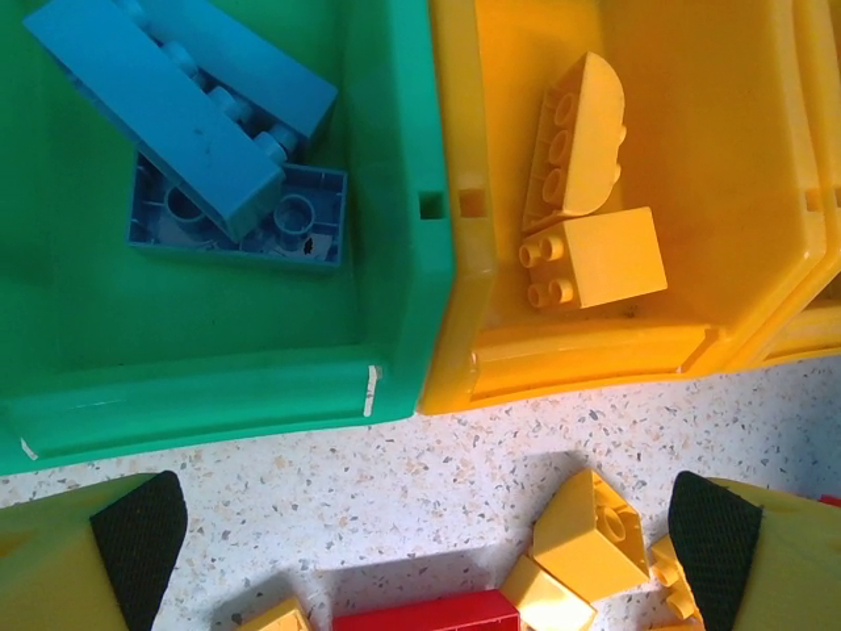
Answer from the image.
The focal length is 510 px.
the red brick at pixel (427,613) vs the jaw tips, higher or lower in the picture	lower
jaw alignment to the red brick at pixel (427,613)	right 0.00 m and down 0.10 m
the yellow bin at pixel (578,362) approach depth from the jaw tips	0.08 m
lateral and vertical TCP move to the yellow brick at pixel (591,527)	right 0.06 m and down 0.08 m
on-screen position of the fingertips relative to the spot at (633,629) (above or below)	above
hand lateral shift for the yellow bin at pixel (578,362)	right 0.05 m
